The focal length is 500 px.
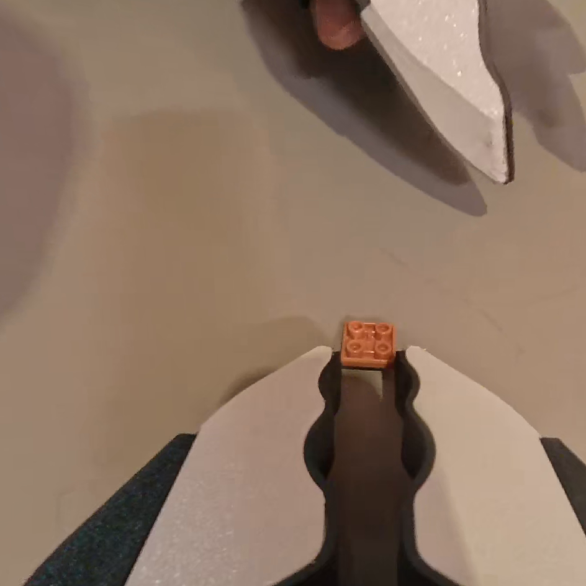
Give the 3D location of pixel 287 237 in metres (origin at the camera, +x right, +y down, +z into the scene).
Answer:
(0.000, -0.016, 0.173)

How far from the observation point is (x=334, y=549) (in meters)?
0.068

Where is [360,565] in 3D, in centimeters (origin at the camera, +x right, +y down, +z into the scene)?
(1.9, 7.6, 12.6)

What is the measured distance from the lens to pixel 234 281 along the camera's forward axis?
0.169 meters

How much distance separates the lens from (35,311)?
176 millimetres

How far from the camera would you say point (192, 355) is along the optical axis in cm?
16.1

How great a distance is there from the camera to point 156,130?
19.9 cm

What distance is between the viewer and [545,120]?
0.176 metres

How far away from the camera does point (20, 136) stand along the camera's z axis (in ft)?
0.676

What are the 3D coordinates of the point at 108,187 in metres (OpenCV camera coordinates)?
(-0.059, -0.032, 0.192)

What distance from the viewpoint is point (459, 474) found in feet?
0.257

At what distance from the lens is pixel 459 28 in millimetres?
128
